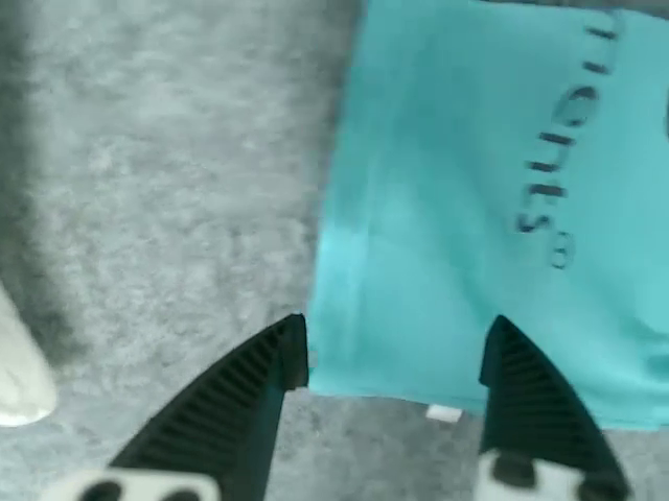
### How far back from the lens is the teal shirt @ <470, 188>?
approximately 15.6 cm

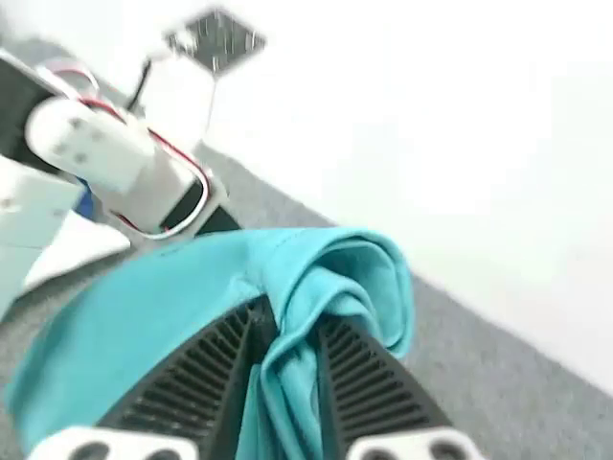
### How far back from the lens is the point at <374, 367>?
approximately 9.9 cm

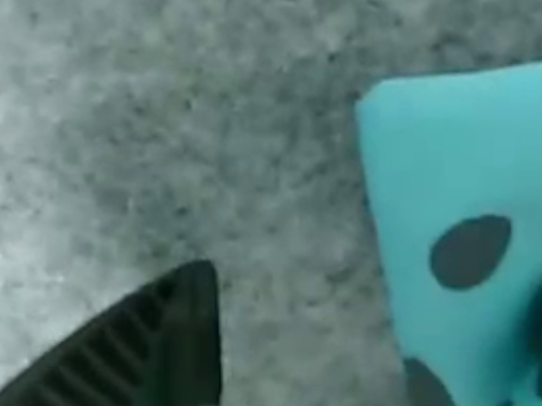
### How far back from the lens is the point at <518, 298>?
approximately 11.9 cm

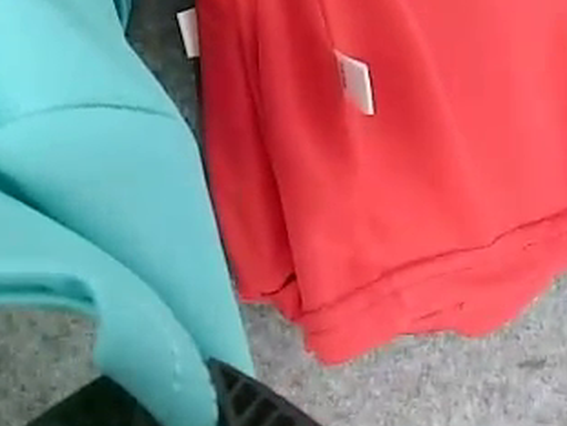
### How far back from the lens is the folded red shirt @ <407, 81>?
approximately 24.8 cm

